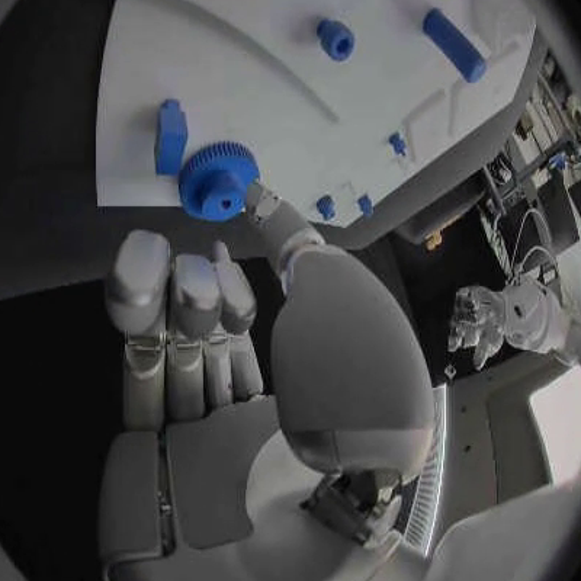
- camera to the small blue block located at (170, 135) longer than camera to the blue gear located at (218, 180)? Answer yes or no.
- no
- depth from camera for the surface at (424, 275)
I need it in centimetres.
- 260.2 centimetres
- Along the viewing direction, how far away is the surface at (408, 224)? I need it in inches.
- 48.0 inches
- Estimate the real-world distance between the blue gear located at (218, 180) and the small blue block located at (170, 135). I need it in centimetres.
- 5.0 centimetres
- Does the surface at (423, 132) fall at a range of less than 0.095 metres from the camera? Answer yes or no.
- no
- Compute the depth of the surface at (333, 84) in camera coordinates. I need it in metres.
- 0.095 metres
